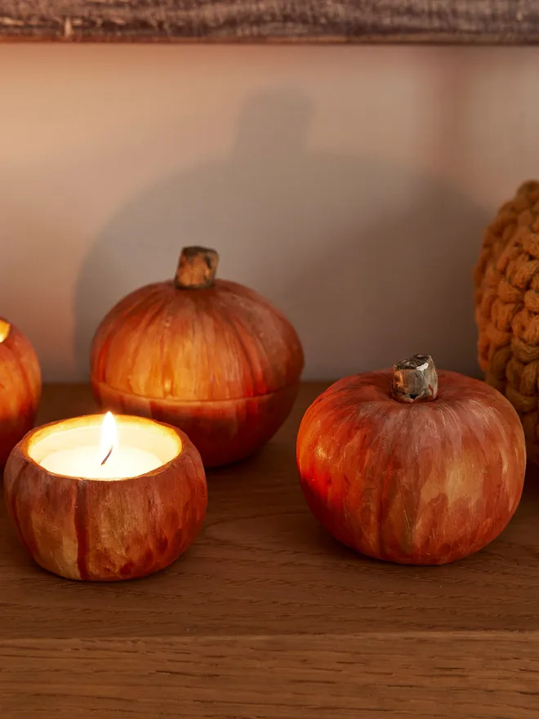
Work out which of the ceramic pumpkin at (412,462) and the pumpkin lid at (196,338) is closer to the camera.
Pretty sure it's the ceramic pumpkin.
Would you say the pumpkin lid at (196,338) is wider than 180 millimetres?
no
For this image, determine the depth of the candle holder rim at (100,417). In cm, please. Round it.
Its depth is about 59 centimetres.
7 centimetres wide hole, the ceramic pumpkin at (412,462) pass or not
no
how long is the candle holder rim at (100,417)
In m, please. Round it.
About 0.08 metres, I think.
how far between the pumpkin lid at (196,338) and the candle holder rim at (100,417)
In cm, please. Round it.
Roughly 6 centimetres.
